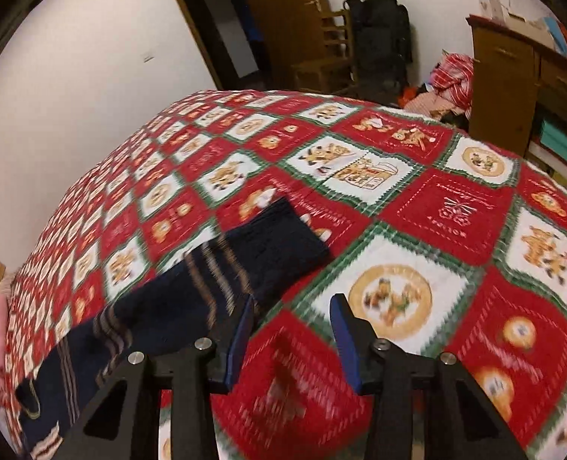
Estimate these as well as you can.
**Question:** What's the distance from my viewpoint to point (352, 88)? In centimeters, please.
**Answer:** ~145.6 cm

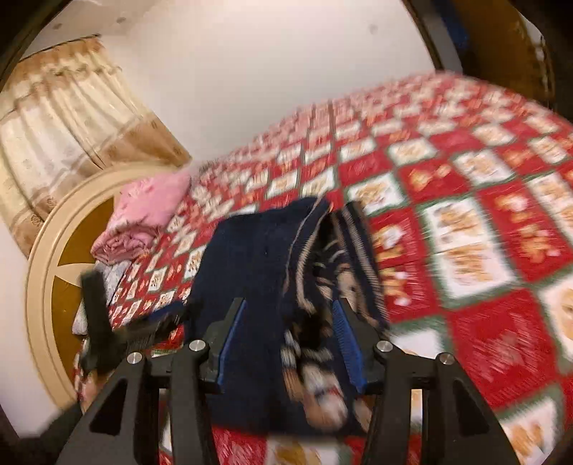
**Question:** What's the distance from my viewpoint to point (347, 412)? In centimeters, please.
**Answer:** ~12.4 cm

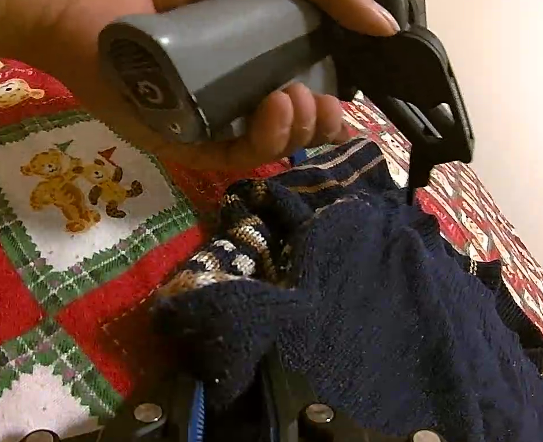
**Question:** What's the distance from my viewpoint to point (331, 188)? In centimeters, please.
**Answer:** ~22.5 cm

